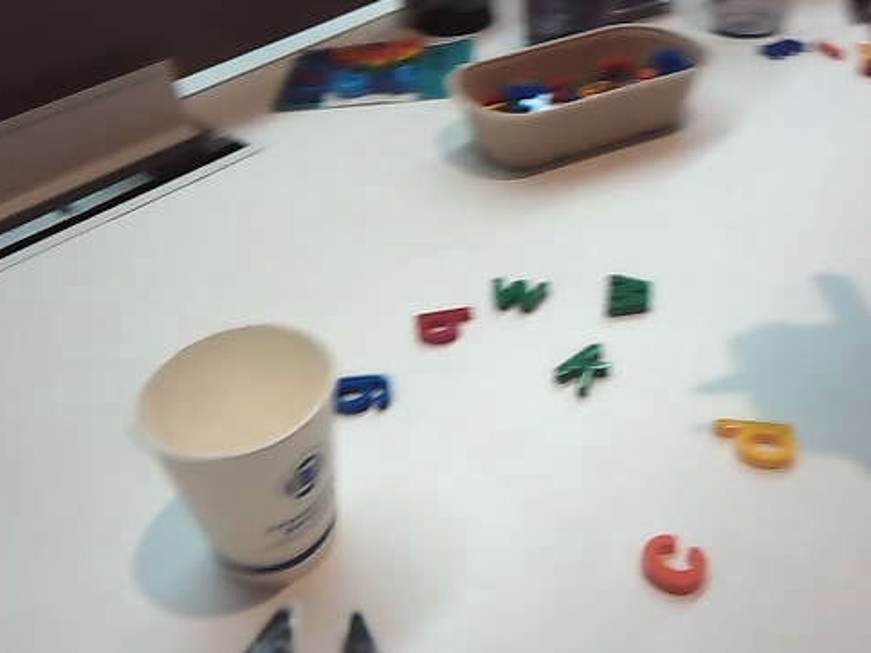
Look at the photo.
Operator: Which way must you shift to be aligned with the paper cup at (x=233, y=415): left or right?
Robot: left
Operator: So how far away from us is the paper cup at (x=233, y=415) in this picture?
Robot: 340 millimeters
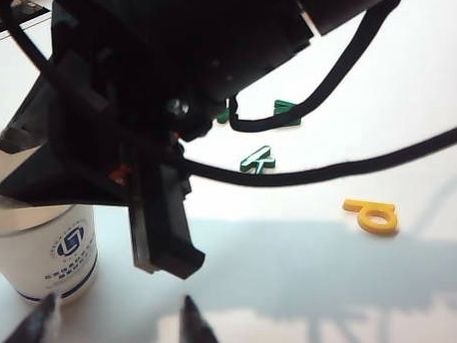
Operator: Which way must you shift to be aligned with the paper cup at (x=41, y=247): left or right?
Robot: left
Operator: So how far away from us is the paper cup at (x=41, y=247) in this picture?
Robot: 225 millimeters
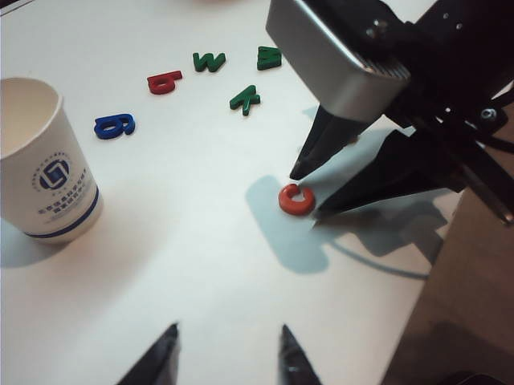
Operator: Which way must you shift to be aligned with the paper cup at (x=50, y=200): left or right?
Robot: left
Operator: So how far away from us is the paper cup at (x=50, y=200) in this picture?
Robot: 206 millimeters
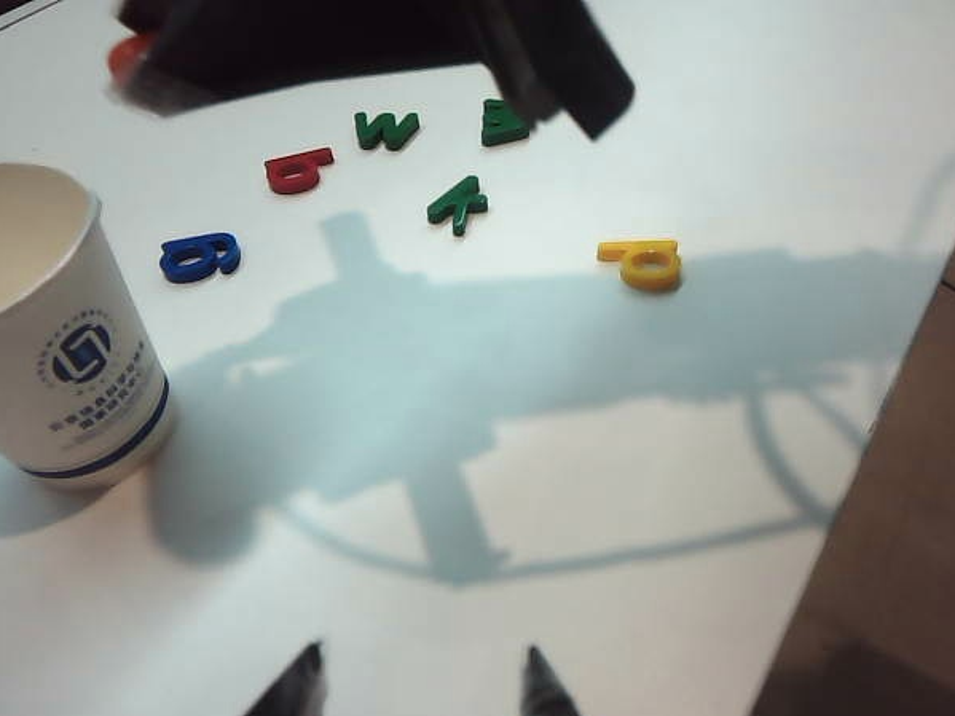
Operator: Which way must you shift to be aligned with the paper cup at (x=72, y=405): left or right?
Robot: left
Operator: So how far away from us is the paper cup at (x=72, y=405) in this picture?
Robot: 207 millimeters
